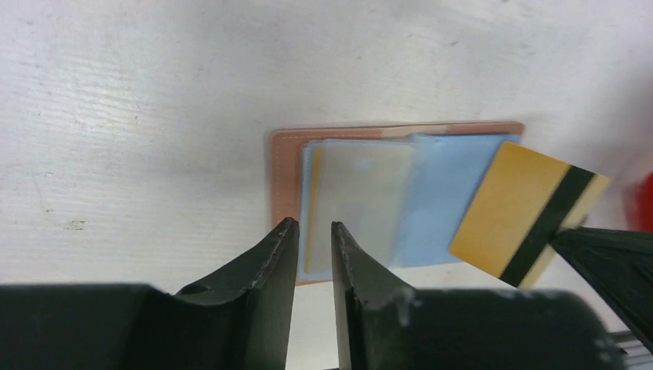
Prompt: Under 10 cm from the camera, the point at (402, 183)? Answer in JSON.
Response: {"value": false}

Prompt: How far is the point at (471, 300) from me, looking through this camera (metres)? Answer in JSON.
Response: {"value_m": 0.032}

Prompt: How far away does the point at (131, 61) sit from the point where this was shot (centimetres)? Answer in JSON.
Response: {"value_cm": 13.3}

